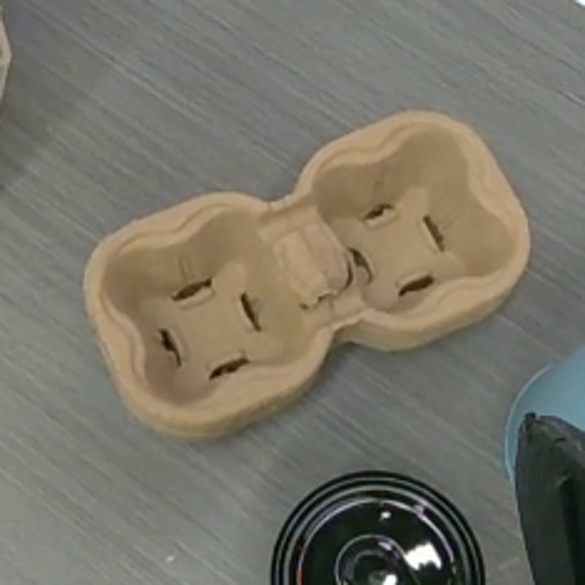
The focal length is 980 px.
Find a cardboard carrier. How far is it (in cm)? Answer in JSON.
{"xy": [307, 275], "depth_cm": 46.0}
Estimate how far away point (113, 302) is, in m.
0.463
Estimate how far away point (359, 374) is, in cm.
52.6
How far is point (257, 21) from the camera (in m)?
0.585
